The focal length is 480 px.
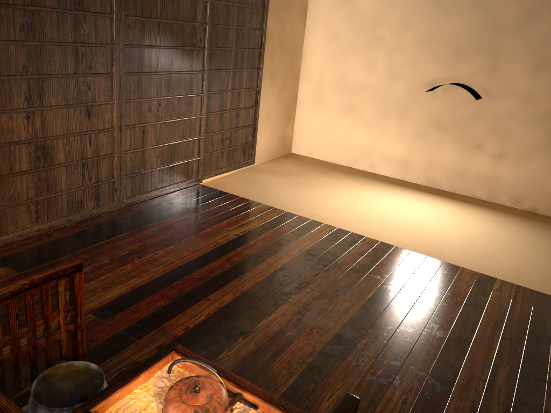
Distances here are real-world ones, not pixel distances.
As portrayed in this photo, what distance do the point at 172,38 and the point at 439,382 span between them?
2995 millimetres

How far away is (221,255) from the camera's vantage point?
122 inches

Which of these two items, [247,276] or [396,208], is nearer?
[247,276]

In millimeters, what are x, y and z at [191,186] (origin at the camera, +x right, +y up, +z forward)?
(-763, 58, 4324)

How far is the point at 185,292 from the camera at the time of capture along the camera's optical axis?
2.64 m

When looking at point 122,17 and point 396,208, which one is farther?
point 396,208

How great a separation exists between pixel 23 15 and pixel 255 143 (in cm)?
277

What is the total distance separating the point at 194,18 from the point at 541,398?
3.43 metres

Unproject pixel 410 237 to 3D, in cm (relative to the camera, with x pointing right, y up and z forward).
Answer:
(108, -36, 382)

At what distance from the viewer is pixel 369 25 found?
509 centimetres

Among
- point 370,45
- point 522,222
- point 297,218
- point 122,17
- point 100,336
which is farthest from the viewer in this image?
point 370,45

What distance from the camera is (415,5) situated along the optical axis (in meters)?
4.80

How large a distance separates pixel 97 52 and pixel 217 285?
174 centimetres

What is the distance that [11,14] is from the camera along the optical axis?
263 centimetres

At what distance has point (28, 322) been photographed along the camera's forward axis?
5.64 feet

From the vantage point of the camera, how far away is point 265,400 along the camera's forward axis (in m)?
1.53

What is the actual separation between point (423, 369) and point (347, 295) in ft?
2.16

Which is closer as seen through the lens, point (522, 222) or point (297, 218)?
point (297, 218)

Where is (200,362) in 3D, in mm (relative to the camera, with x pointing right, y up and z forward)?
(-216, -490, 1373)

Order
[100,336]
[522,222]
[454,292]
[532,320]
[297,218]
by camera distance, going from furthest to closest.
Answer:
1. [522,222]
2. [297,218]
3. [454,292]
4. [532,320]
5. [100,336]

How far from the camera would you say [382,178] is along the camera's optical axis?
528 centimetres

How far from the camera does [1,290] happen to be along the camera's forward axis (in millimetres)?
1606

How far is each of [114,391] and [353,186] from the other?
12.1 ft
